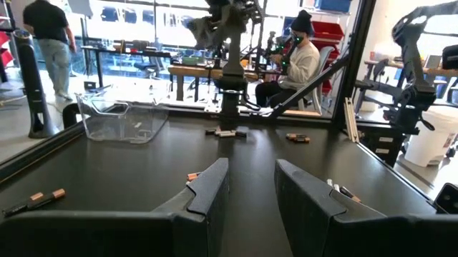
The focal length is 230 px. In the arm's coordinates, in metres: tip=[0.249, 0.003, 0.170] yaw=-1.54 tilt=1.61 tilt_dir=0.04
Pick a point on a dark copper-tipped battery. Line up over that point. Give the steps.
Dark copper-tipped battery: at (19, 208)
Spot straight below the gripper: below the image
Gap right in the image ≈ -0.300 m
Gap up in the image ≈ 0.174 m
Image right, in the arm's axes = (cos(yaw), sin(yaw)) = (cos(-1.54), sin(-1.54)) = (0.031, -1.000)
Image up, in the arm's axes = (-sin(yaw), cos(yaw)) = (1.000, 0.031)
Move = gap right · image right + gap up · image up = -0.300 · (0.031, -1.000) + 0.174 · (1.000, 0.031) = (0.165, 0.305) m
Target = tip + move = (0.249, 0.003) + (0.165, 0.305) = (0.414, 0.308) m
Distance to move = √(0.165² + 0.305²) = 0.347 m
Lined up before moving (within 0.02 m)? 0.347 ≥ 0.02, so no
